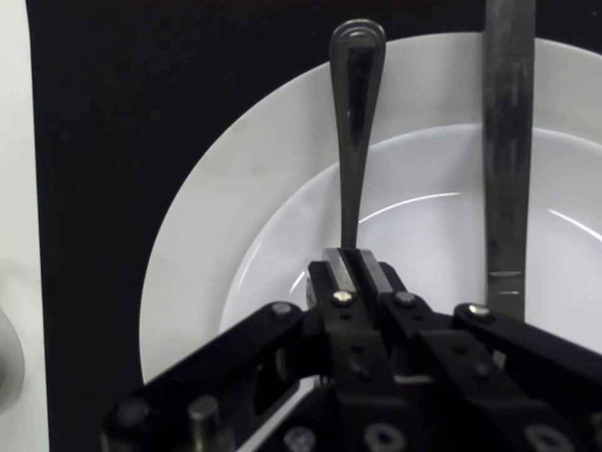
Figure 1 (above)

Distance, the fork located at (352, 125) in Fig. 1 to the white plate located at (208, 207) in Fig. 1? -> I'd say 6.9 centimeters.
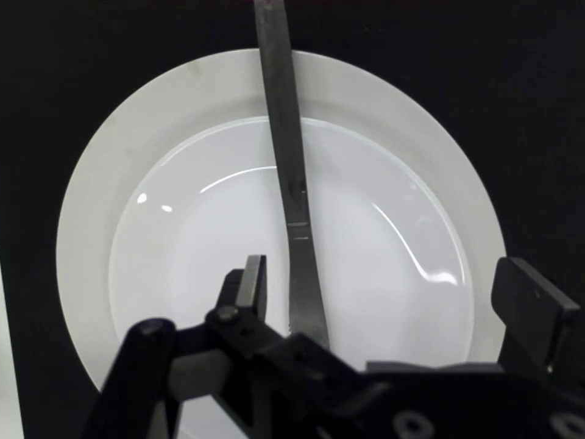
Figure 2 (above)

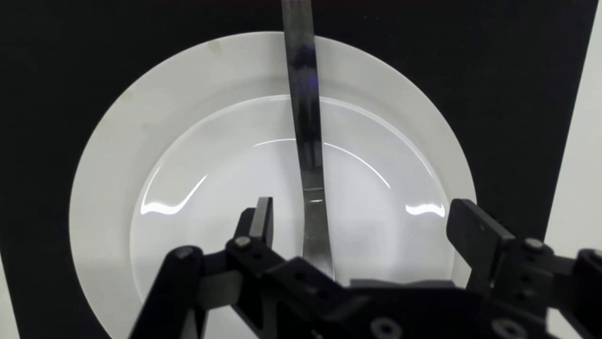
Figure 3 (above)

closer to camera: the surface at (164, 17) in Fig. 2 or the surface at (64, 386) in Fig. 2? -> Looks like the surface at (164, 17) in Fig. 2.
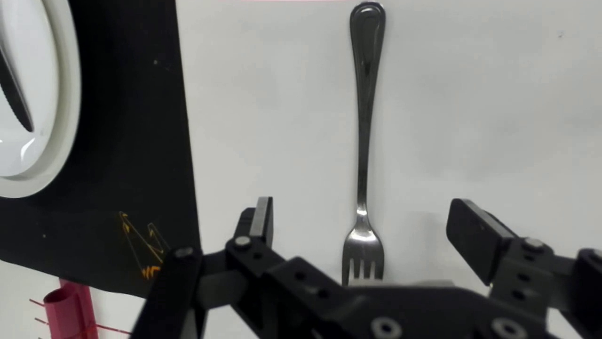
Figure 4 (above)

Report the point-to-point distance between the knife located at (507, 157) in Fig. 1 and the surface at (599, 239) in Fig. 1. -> 5.2 centimeters or so.
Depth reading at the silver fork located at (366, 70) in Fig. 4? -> 19.3 centimeters.
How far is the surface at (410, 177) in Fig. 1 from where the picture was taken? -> Approximately 18.4 centimeters.
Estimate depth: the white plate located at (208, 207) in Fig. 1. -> 19.2 centimeters, roughly.
